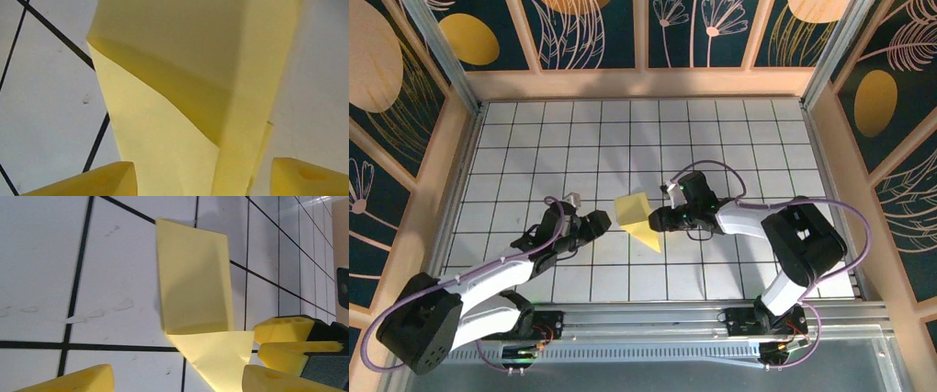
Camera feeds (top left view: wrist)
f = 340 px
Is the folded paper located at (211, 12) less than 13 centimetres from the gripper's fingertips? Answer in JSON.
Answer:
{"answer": true}
